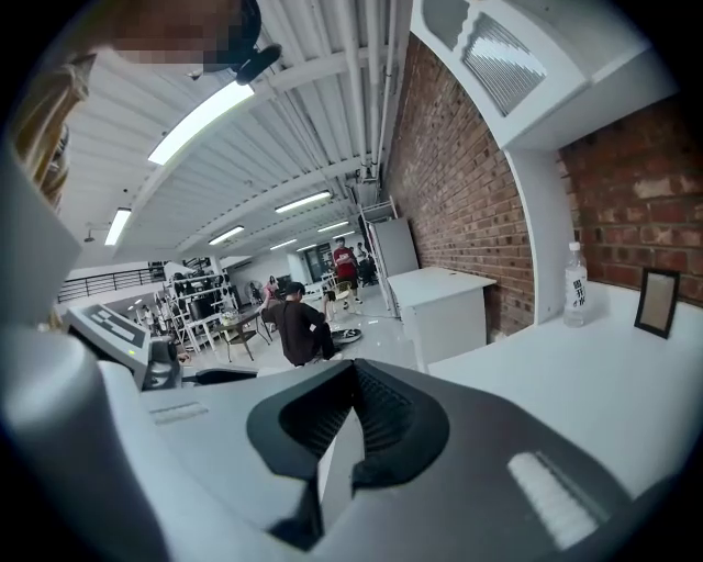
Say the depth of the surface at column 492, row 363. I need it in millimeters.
The surface at column 492, row 363 appears at a camera distance of 290 mm.
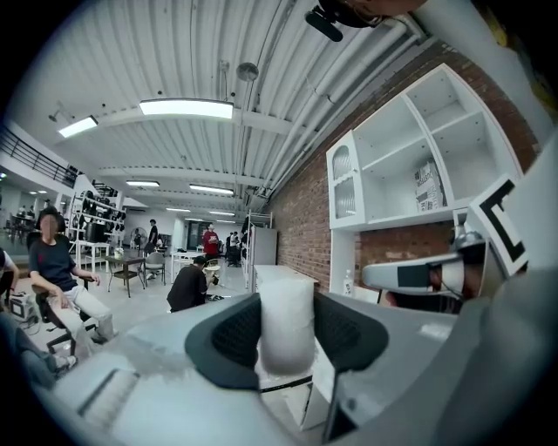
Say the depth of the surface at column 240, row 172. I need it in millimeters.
The surface at column 240, row 172 appears at a camera distance of 3034 mm.
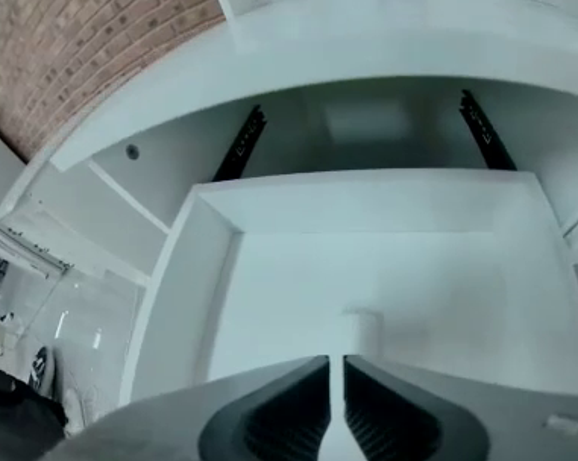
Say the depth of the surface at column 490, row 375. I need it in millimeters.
The surface at column 490, row 375 appears at a camera distance of 123 mm.
